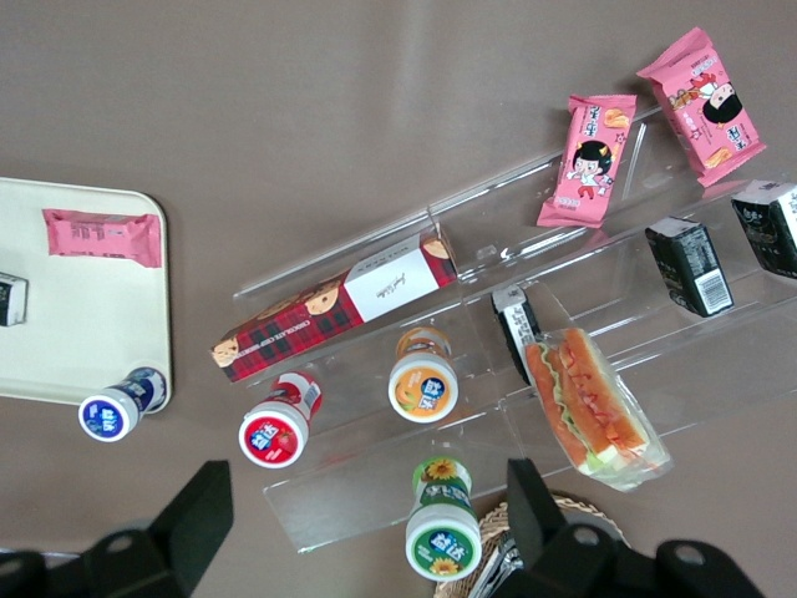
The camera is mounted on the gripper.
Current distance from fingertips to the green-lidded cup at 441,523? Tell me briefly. The distance from the fingertips to the green-lidded cup at 441,523 is 21.5 centimetres.
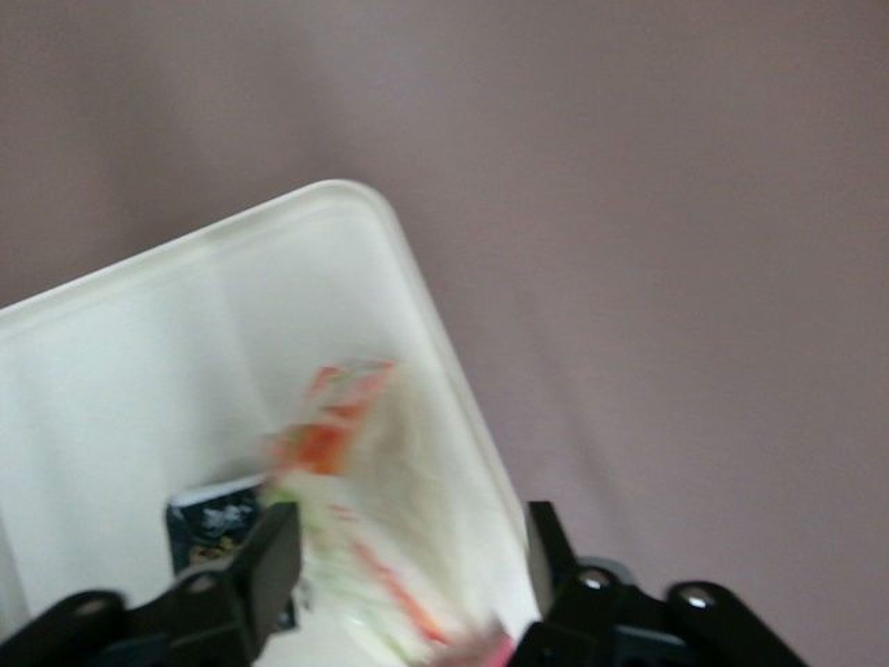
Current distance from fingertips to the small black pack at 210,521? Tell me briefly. The distance from the fingertips to the small black pack at 210,521 is 14.0 centimetres.
